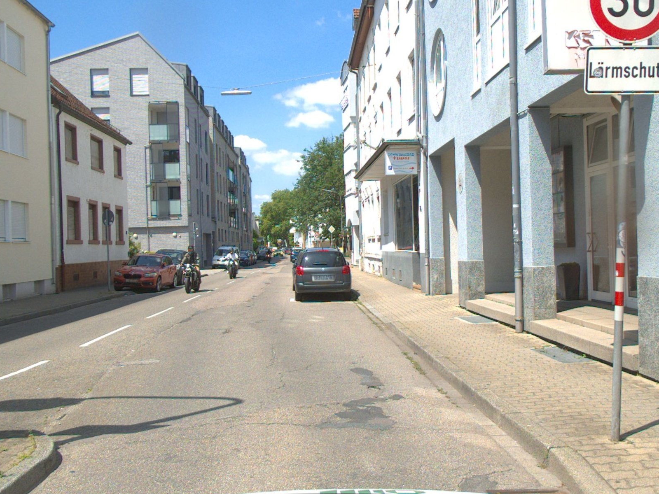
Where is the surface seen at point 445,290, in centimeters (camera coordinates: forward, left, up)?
(1814, -316, -112)

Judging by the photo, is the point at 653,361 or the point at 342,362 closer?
the point at 653,361

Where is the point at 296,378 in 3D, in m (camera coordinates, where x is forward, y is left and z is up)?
(8.04, 0.39, -1.52)

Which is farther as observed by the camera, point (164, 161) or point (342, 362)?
point (164, 161)

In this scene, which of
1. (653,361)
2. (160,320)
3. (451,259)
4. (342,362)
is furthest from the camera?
(451,259)

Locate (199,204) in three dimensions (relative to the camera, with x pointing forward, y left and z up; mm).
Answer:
(58283, 11351, 3529)

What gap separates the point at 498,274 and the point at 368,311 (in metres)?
4.32

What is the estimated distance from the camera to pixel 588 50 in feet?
14.9

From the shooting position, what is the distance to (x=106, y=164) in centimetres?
3154

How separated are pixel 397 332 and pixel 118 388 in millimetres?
5806

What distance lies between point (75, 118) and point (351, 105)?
58.9ft

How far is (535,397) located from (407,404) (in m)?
1.25

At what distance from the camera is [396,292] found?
2031cm

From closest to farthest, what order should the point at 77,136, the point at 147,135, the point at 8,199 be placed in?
the point at 8,199, the point at 77,136, the point at 147,135

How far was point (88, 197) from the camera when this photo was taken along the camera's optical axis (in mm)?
28878

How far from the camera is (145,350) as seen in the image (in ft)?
34.9

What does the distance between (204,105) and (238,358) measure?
190 feet

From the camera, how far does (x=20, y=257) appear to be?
73.1 ft

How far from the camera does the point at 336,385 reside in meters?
7.71

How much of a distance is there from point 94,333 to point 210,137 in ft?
187

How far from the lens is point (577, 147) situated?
12.5 m

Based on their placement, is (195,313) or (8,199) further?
(8,199)

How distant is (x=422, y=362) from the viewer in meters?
9.21
